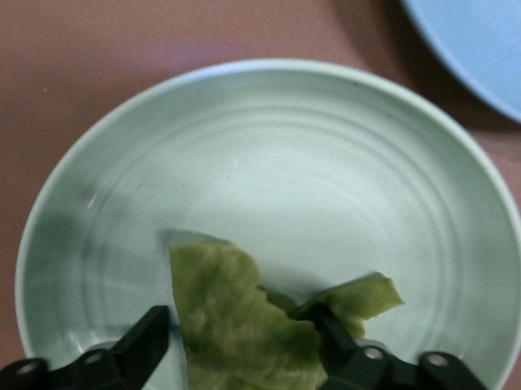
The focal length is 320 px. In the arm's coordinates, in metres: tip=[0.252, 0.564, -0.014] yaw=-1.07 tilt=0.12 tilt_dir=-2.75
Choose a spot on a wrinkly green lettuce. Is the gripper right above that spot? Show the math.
Wrinkly green lettuce: pixel (236, 326)
Spot straight below the gripper: (241, 310)
Gap right in the picture ≈ 0.000 m
Gap up in the picture ≈ 0.010 m (as if seen from straight overhead; perspective puts the point's pixel below the landing spot)
Picture right, in the arm's axes = (cos(yaw), sin(yaw)) = (cos(-1.07), sin(-1.07)) = (0.480, -0.877)
Picture up, in the arm's axes = (-sin(yaw), cos(yaw)) = (0.877, 0.480)
Move = gap right × picture right + gap up × picture up = 0.000 × (0.480, -0.877) + 0.010 × (0.877, 0.480) = (0.009, 0.005) m
Target = tip + move = (0.252, 0.564) + (0.009, 0.005) = (0.261, 0.569) m
Distance to move = √(0.009² + 0.005²) = 0.010 m
Lined up (within 0.02 m)? 0.010 < 0.02, so yes
